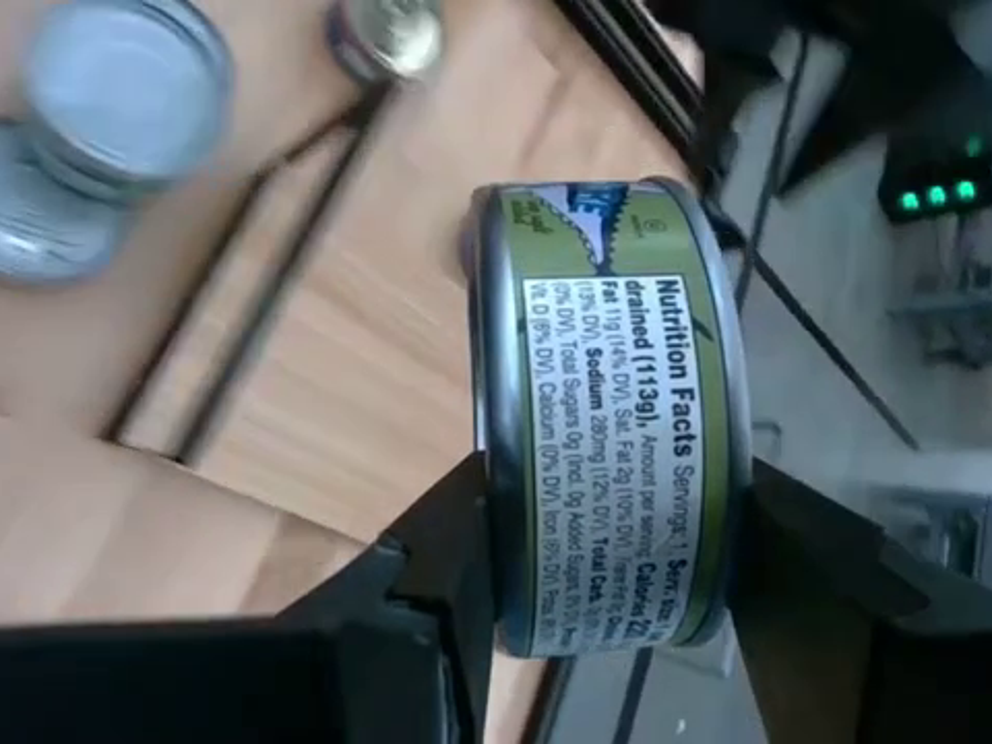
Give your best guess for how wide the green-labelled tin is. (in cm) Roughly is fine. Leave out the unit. 4
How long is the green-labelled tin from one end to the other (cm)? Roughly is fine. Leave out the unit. 7
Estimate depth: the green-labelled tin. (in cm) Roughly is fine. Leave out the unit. 9
